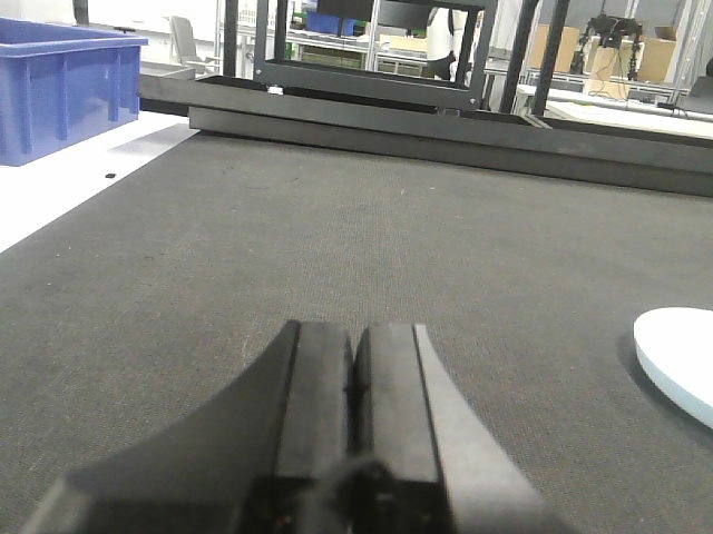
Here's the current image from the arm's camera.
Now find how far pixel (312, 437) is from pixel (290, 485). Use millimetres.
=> 9
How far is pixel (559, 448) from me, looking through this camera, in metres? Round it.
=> 0.32
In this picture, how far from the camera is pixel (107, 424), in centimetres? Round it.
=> 29
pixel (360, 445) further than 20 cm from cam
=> No.
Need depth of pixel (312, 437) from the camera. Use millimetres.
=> 79
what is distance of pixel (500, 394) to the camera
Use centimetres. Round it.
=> 36
